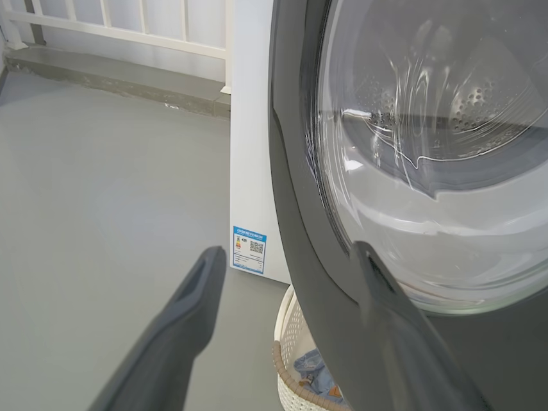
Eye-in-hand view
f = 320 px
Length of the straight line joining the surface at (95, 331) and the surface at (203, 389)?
0.201 m.
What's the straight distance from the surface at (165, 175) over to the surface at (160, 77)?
0.595 m.
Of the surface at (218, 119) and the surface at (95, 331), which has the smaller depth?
The surface at (95, 331).
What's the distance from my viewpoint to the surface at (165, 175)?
0.873 m.
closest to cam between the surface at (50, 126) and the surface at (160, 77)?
The surface at (50, 126).
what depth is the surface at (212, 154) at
0.983 m.
